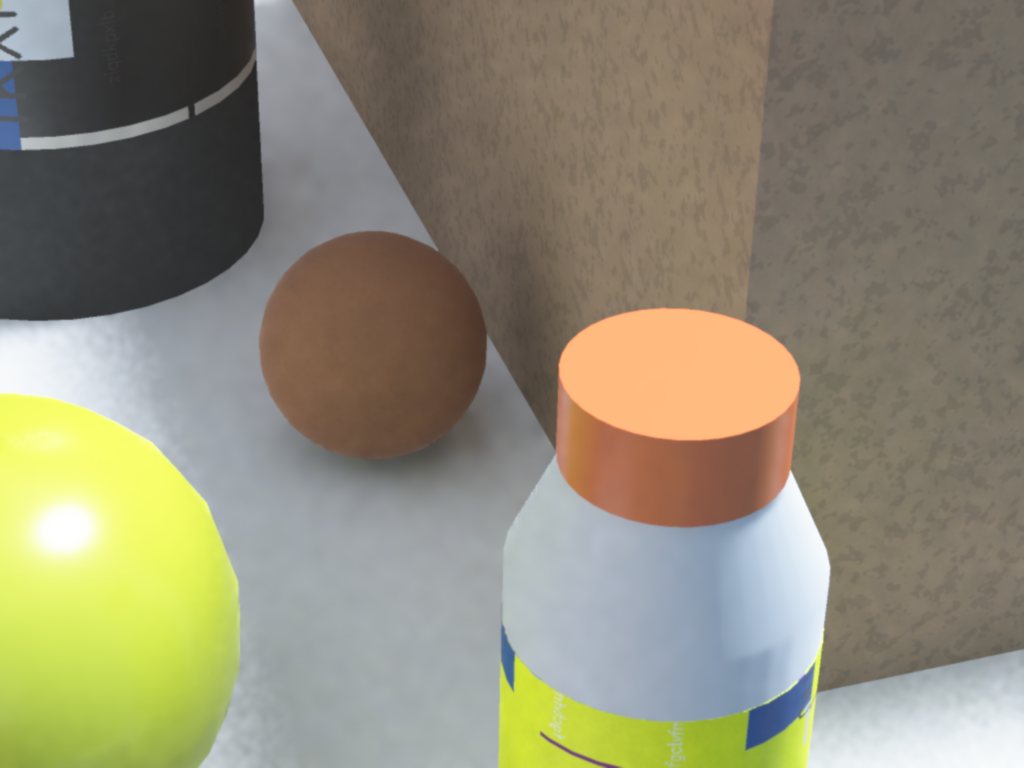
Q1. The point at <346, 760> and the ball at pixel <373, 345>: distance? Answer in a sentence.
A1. Between the point at <346, 760> and the ball at pixel <373, 345>, the distance is 0.079 metres.

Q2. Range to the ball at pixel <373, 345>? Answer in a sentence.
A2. The photo places the ball at pixel <373, 345> at a depth of 0.399 metres.

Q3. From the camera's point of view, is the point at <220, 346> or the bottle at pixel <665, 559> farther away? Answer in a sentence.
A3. Ranking the bottle at pixel <665, 559> and the point at <220, 346> by depth, the farther comes out as the point at <220, 346>.

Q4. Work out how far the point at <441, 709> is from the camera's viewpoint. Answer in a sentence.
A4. Seen from the camera, the point at <441, 709> lies at a depth of 0.367 metres.

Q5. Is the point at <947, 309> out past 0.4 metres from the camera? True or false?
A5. False.

